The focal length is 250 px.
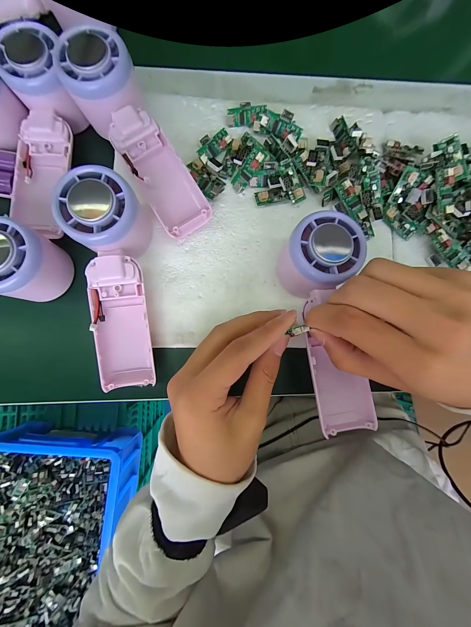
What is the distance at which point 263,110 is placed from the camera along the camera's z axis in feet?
0.786

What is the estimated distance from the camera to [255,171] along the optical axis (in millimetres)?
229

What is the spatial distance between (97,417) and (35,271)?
18.97 inches

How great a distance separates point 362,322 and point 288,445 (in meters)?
0.270

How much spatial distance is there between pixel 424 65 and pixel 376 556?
3.312 ft

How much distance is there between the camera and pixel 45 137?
0.218 meters

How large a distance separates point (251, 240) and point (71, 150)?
0.595 feet

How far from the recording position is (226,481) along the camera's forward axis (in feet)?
0.564

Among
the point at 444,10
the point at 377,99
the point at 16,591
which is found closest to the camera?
the point at 377,99

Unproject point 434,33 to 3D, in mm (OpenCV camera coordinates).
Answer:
(476, -671, 593)

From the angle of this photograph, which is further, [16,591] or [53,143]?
[16,591]

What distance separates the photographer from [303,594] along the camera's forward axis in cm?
18.2

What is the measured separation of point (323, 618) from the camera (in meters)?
0.167

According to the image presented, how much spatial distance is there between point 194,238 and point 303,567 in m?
0.290

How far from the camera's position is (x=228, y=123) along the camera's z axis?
24.3 centimetres

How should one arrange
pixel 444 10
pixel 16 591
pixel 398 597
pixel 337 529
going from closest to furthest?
1. pixel 398 597
2. pixel 337 529
3. pixel 16 591
4. pixel 444 10

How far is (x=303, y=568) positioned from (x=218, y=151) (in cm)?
36.6

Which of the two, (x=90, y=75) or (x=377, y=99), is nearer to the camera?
(x=90, y=75)

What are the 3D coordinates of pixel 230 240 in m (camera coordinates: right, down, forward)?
(-0.005, -0.069, 0.233)

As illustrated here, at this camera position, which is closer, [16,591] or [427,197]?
[427,197]

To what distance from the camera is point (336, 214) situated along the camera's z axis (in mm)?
185

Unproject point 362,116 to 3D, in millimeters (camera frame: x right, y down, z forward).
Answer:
(131, -203, 255)

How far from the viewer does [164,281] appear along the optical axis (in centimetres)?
22.6
